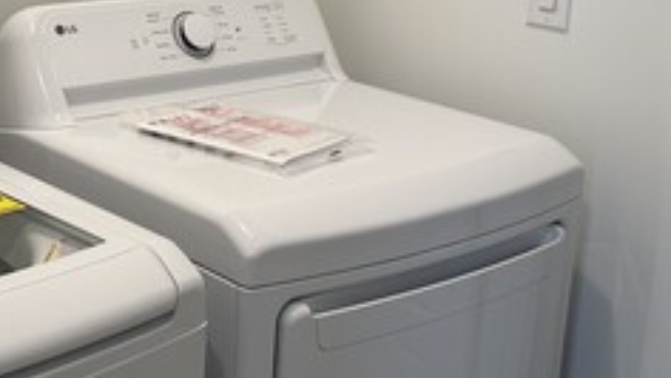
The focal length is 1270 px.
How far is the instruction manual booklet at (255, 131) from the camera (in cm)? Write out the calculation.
Edge pixels: (156, 115), (337, 154)
Real size ≈ 25.9 cm
Apparent size = √((337 − 156)² + (154 − 115)²) = 185 px
Depth = focal length × real size / apparent size = 1270 × 25.9 / 185 = 177.8 cm
